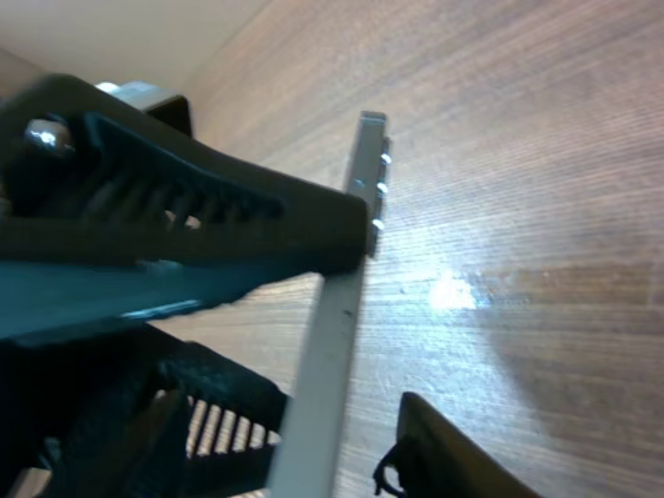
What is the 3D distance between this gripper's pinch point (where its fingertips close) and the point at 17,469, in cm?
7.2

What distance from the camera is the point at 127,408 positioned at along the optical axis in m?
0.124

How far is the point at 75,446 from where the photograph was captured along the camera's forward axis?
0.376 ft

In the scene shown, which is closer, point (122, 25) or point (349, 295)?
point (349, 295)

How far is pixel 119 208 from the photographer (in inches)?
3.10

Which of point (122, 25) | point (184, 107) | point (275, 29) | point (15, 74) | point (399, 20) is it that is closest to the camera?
point (184, 107)

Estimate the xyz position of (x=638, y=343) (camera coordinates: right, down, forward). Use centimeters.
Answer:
(10.5, 3.3, 16.3)

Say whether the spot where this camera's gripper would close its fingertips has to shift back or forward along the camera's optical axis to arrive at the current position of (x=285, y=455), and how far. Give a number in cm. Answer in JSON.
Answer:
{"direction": "back", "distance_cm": 3.6}

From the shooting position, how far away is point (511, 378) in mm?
191

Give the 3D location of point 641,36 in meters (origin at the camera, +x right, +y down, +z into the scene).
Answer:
(0.130, -0.090, 0.200)

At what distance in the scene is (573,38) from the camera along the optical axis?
0.733 feet

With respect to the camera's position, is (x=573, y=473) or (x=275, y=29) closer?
(x=573, y=473)

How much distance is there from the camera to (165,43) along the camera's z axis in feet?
2.146

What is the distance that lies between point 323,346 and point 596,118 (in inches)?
7.42

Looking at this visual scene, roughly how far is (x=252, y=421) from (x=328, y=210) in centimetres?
7.7

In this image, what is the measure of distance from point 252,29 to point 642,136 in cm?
50.9

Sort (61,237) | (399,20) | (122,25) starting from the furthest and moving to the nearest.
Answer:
(122,25)
(399,20)
(61,237)

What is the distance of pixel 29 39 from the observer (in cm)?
67.5

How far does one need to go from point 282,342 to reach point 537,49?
0.753 ft

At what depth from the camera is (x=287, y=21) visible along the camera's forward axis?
49.5 centimetres

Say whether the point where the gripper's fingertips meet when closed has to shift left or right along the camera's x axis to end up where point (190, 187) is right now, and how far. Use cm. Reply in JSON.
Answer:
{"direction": "left", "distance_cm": 1.8}

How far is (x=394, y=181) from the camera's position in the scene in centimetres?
28.2

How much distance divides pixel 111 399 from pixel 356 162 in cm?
9.7

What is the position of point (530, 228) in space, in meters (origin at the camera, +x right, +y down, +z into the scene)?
(0.087, -0.009, 0.207)

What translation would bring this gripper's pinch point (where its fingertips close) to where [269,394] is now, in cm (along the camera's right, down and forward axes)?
(-1.0, 0.9, 3.7)

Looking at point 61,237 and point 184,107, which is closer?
point 61,237

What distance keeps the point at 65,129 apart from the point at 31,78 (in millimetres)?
862
